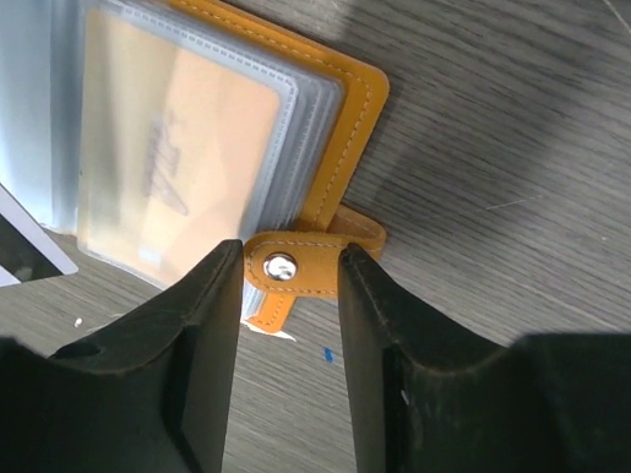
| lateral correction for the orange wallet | right 0.2 centimeters |
